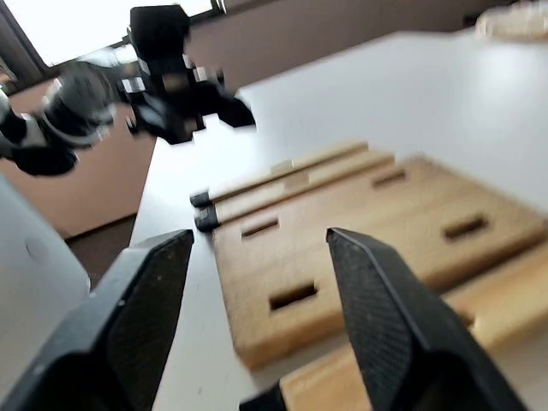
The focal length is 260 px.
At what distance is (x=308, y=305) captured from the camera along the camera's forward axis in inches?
6.69

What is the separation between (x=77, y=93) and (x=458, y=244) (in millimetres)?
392

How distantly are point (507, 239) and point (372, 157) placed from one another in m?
0.158

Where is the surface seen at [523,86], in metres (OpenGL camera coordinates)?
(0.341, 0.179, -0.342)

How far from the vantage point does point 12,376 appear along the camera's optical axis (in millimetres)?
149

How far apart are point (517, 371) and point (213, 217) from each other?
0.271 m

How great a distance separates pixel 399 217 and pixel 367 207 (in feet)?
0.091

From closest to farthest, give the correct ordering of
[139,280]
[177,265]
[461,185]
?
[139,280] → [177,265] → [461,185]

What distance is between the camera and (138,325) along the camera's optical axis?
0.064 meters

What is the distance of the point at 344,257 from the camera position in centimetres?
8.7

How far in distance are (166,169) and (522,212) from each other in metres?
0.488

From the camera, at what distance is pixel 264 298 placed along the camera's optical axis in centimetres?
18.4

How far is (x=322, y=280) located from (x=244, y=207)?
0.146 meters

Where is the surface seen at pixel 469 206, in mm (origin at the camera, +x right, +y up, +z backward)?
(149, 10, -194)

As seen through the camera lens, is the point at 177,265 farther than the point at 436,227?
No

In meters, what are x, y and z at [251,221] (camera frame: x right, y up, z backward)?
(-0.018, -0.001, -0.264)

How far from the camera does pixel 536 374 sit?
0.434ft

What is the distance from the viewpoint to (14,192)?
0.657 feet

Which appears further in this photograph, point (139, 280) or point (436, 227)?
point (436, 227)

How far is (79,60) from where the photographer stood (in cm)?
27.1

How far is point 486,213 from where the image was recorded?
184 mm

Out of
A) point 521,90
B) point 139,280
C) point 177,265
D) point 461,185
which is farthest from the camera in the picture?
point 521,90

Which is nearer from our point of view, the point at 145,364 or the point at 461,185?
the point at 145,364
